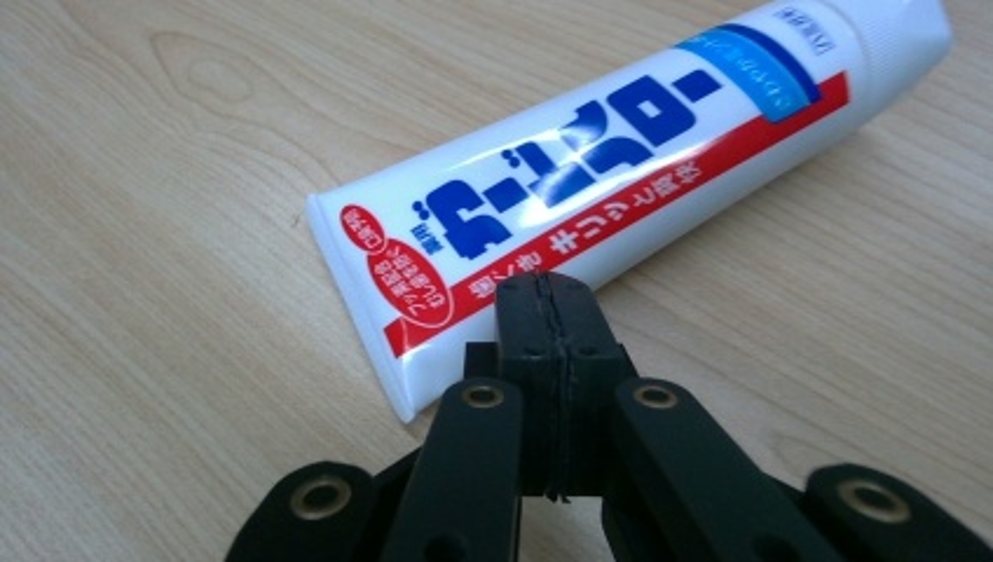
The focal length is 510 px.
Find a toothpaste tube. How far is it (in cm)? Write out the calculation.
Position in the image: (610, 176)
Opposite edges: (350, 312), (950, 42)
Size in pixels = √((950 - 350)² + (312 - 42)²) = 658 px
Actual size ≈ 15.5 cm
Distance = focal length · actual size / size in pixels = 510 · 15.5 / 658 = 12.0 cm
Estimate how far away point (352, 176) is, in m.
0.143
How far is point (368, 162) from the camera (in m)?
0.145
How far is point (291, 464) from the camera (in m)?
0.114
